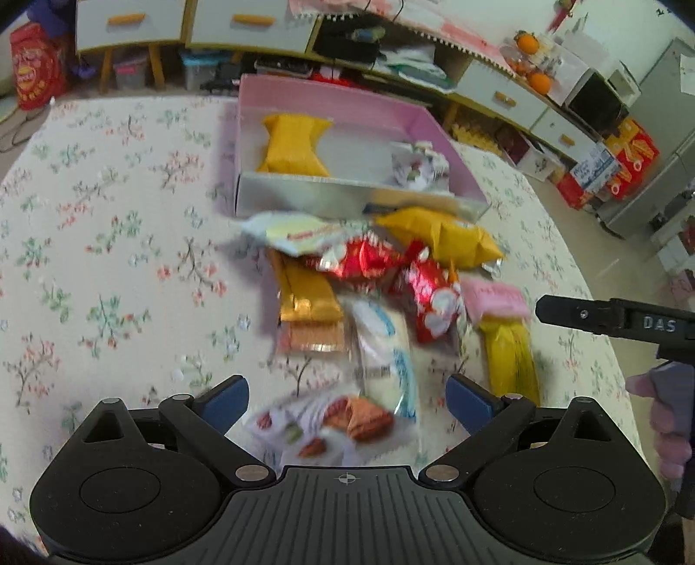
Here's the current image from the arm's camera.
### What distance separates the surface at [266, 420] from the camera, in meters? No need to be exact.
0.16m, roughly.

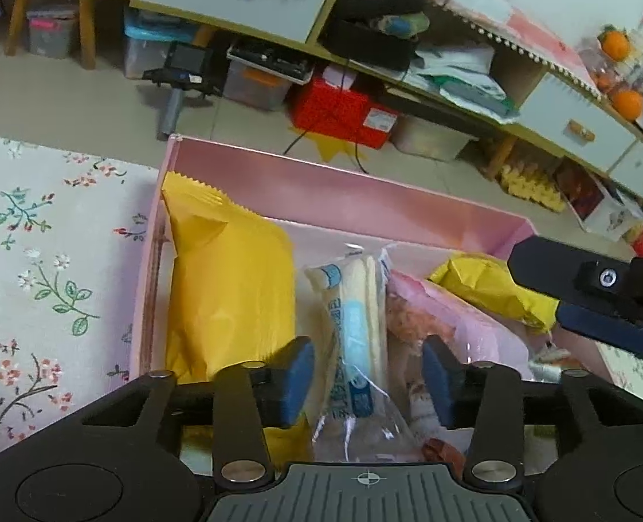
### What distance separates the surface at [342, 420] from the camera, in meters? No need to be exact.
0.15m, roughly.

